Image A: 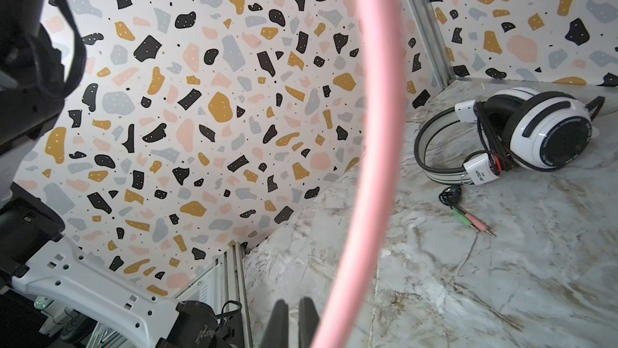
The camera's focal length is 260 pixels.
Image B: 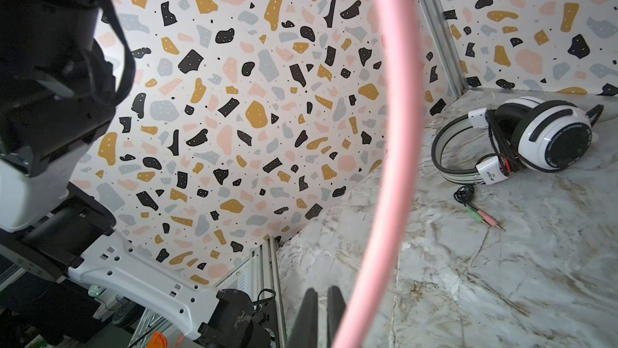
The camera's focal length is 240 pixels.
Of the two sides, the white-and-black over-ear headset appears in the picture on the right.
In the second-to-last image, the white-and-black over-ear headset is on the right.
